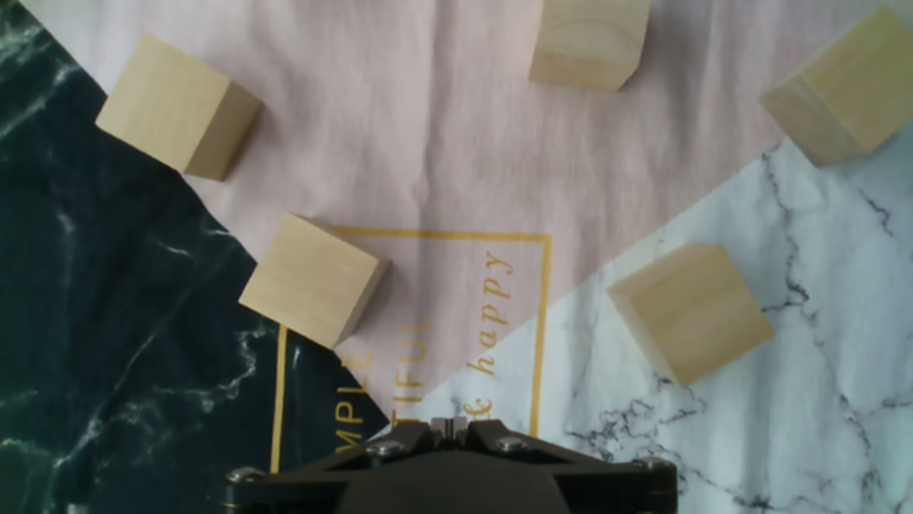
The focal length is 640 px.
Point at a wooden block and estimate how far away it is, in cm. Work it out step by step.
Position in the image: (179, 112)
Edge pixels: (155, 158), (204, 65)
Size in pixels = sqrt((204 - 155)^2 + (158 - 65)^2) = 105 px
Physical size: about 6.0 cm
Depth = focal length * physical size / size in pixels = 640 * 6.0 / 105 = 36.6 cm
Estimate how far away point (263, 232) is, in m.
0.424
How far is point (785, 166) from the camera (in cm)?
41.8
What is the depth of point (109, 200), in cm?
42.5
